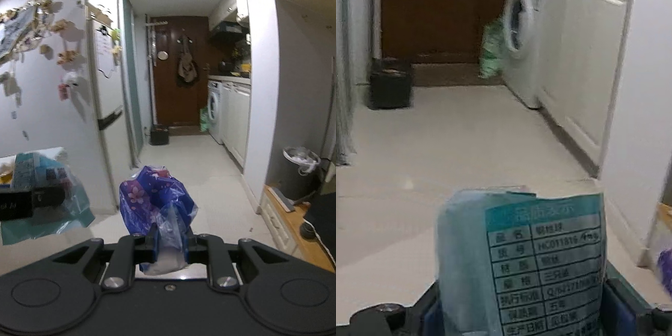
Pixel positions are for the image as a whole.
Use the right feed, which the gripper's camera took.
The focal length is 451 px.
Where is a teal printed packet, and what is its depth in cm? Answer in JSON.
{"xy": [530, 286], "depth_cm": 11.9}
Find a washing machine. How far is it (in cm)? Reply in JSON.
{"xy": [524, 34], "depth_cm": 245.6}
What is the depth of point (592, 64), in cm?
180.3
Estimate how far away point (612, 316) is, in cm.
12.0
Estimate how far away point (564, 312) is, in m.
0.122
